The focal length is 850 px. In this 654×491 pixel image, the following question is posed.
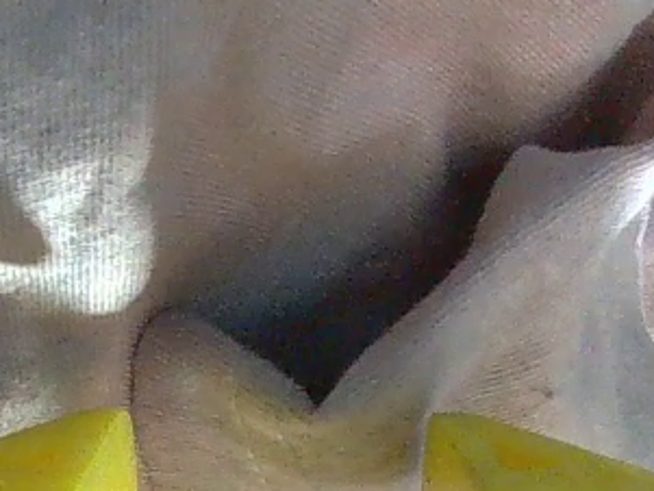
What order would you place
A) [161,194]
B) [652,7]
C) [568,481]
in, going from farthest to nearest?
[652,7]
[161,194]
[568,481]

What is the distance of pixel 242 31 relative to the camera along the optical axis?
106 mm

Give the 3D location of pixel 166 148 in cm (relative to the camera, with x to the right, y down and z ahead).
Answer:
(-2.1, -1.2, 10.7)

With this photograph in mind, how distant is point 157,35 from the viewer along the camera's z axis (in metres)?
0.101

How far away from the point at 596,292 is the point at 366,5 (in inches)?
2.15

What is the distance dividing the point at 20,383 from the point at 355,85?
5.9cm

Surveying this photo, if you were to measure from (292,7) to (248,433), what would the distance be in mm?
56

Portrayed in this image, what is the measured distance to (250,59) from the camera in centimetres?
10.8

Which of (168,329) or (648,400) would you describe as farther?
(648,400)

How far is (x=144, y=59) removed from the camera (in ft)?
0.333

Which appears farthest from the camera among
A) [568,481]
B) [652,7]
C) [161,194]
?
[652,7]

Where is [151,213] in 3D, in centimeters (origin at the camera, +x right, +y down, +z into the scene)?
(-2.3, -0.4, 10.9)

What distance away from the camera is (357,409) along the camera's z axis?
11.0 centimetres

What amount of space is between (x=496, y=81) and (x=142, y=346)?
63 millimetres

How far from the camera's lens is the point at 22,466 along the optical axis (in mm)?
78

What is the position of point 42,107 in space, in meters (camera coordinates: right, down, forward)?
(-0.034, -0.016, 0.097)

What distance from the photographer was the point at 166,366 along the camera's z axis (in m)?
0.110

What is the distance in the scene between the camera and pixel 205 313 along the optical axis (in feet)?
0.386

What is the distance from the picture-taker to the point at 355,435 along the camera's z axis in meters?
0.113

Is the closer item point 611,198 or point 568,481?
point 568,481

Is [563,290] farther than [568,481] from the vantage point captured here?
Yes

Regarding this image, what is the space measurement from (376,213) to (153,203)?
33 mm

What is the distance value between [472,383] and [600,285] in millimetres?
28
